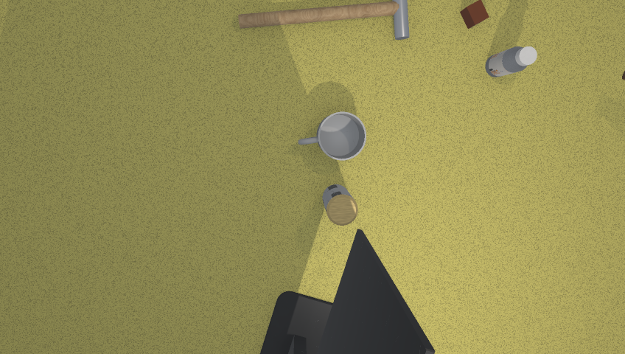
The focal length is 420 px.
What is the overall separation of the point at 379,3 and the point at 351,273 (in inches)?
19.21

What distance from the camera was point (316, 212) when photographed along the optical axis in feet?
2.706

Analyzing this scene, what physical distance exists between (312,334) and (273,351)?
8.7 centimetres

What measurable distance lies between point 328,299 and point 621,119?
2.240ft

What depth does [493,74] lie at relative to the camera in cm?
79.0

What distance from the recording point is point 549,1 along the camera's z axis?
0.790 meters

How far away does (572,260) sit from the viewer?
851 millimetres

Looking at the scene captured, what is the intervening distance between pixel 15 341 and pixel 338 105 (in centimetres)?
80.5

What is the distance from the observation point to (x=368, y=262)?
0.542 meters

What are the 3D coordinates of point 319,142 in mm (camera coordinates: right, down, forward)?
(12, -61, 733)

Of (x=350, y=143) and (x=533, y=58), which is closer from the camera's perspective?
(x=533, y=58)

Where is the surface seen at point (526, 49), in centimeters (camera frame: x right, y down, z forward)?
(35.4, -21.2, 68.7)

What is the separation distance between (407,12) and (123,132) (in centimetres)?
58.2

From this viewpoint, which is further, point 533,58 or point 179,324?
point 179,324

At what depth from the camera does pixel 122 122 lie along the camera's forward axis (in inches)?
31.27

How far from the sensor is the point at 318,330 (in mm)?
843

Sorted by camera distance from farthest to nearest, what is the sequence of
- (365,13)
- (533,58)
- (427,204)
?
(427,204) → (365,13) → (533,58)

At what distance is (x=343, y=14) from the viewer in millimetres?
759

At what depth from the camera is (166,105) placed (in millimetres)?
793

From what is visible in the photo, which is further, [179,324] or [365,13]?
[179,324]

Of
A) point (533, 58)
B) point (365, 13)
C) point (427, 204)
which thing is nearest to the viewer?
point (533, 58)

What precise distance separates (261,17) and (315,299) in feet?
1.809

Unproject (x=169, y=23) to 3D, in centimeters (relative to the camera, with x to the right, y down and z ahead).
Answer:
(-26.6, -28.7, 77.5)
